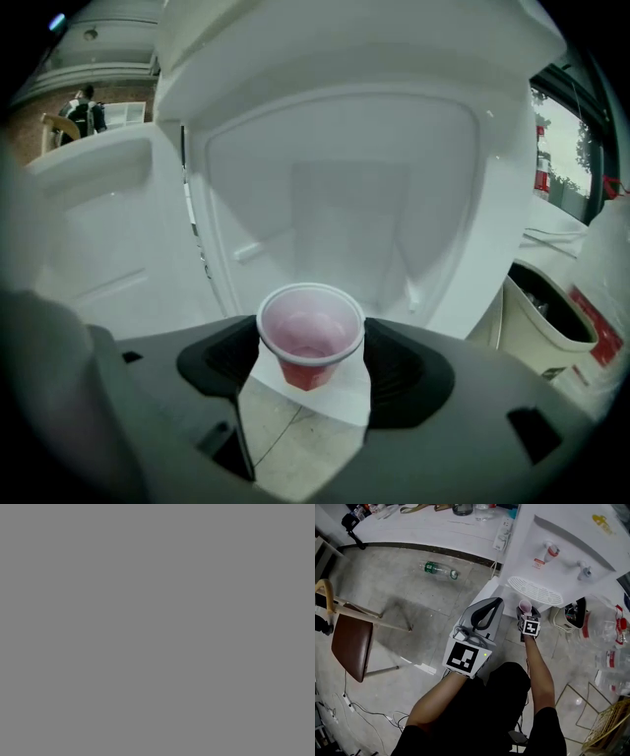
Guess how far the spot at (293, 295) is from the lens. Give it in inches. Use a full sentence. The estimated depth of the spot at (293, 295) from the camera is 3.8in.
Given the spot at (383, 149) and the spot at (351, 214), return the one closer to the camera. Use a full sentence. Between the spot at (351, 214) and the spot at (383, 149), the nearer to the camera turns out to be the spot at (383, 149).
Distance from camera to the spot at (379, 193): does it exceed 3.3in? yes
